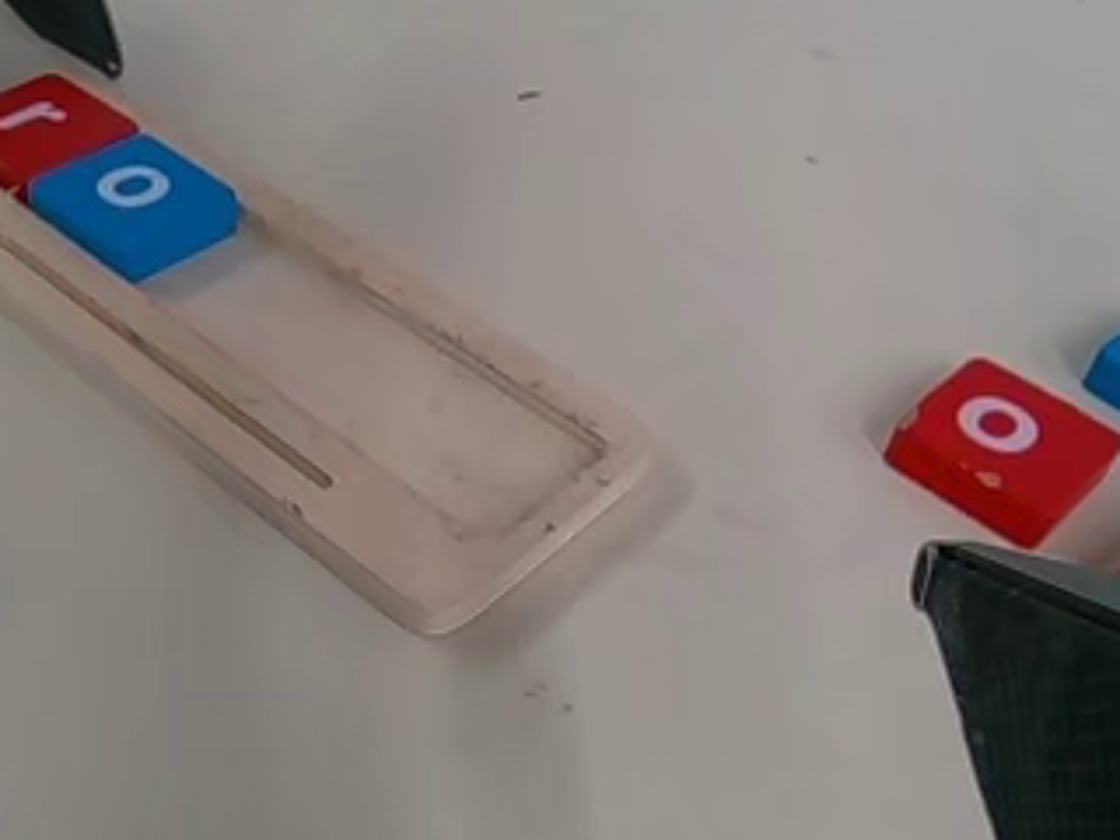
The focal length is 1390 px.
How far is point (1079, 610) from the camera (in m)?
0.083
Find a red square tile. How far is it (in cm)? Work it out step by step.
Position in the image: (1009, 453)
Edges: (923, 399), (1084, 498)
Apparent size = √((1084 − 923)² + (498 − 399)²) = 189 px
Physical size ≈ 3.4 cm
Depth = focal length × physical size ÷ apparent size = 1390 × 3.4 ÷ 189 = 25.0 cm
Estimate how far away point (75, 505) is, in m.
0.253
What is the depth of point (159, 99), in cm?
33.6
